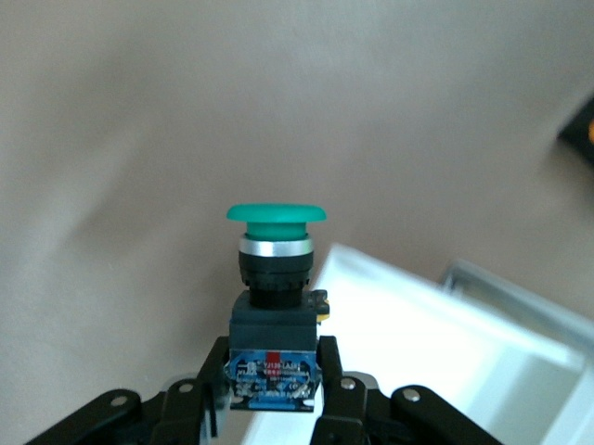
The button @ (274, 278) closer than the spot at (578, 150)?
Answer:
yes
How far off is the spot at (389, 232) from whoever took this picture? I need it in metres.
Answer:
0.313 metres
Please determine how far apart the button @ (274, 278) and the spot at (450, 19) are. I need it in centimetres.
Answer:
27.2 centimetres
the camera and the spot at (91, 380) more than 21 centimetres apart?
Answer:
yes
